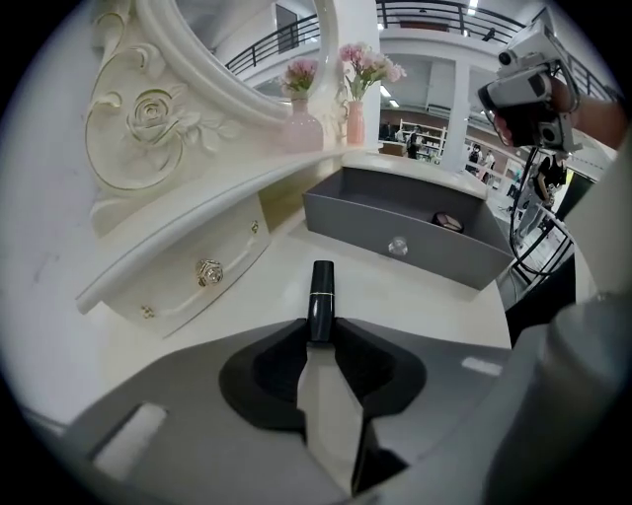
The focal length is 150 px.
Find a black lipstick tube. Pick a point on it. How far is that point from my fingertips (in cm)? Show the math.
Where the fingertips would meet: pixel (328, 318), depth ≈ 11.0 cm
Black lipstick tube: pixel (321, 291), depth ≈ 12.0 cm
Ahead = object depth - fingertip depth = 12.0 - 11.0 = 1.0 cm
Right of the fingertips ≈ -0.5 cm
Down from the fingertips ≈ -1.9 cm
Straight-line distance = √(ahead² + right² + down²) = √(1.0² + (-0.5)² + (-1.9)²) = 2.2 cm
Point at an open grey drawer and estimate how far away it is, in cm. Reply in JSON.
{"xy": [395, 232], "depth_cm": 14.0}
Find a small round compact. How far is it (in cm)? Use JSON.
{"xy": [446, 222], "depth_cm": 17.4}
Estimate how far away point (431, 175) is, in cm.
19.0
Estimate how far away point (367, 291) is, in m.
0.135
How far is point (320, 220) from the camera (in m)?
0.185
